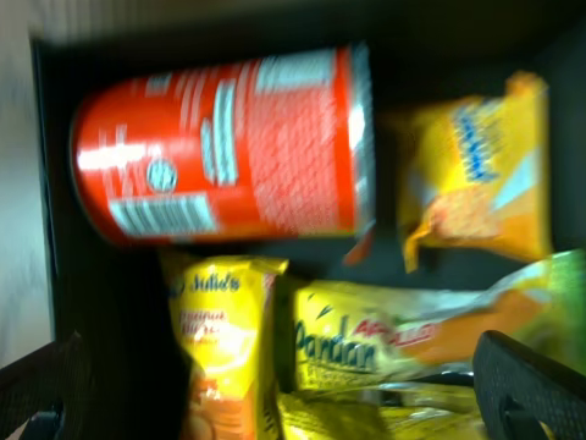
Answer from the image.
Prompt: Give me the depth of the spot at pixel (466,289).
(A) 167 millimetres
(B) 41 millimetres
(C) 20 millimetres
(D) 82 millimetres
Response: A

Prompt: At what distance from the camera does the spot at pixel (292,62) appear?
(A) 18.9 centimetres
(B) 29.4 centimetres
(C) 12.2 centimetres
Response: C

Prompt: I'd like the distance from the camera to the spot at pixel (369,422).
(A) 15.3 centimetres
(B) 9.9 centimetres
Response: A

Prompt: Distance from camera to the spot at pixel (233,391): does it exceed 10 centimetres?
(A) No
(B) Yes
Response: B

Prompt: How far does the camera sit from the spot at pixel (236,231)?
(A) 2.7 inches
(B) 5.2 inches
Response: B

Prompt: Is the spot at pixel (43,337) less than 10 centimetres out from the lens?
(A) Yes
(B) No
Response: B

